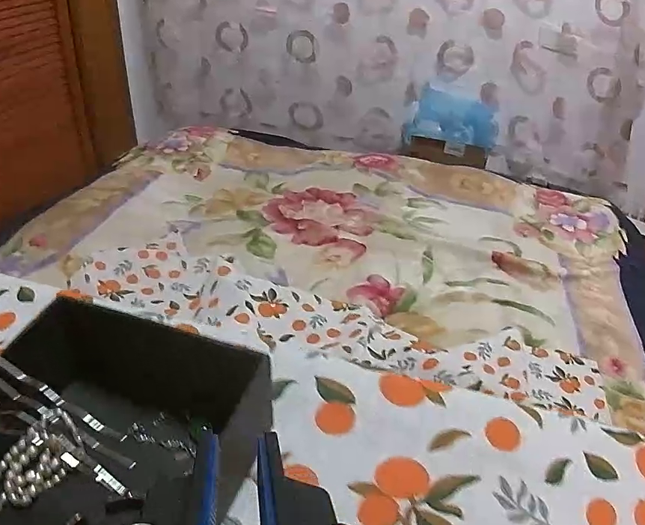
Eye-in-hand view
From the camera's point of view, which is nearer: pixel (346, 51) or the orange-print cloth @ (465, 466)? orange-print cloth @ (465, 466)
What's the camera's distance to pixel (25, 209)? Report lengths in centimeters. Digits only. 98.0
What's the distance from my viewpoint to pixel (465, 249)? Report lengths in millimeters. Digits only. 948
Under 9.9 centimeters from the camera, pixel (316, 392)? no
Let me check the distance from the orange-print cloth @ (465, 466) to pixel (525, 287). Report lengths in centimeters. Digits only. 71.4
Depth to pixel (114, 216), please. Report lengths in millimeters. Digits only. 933
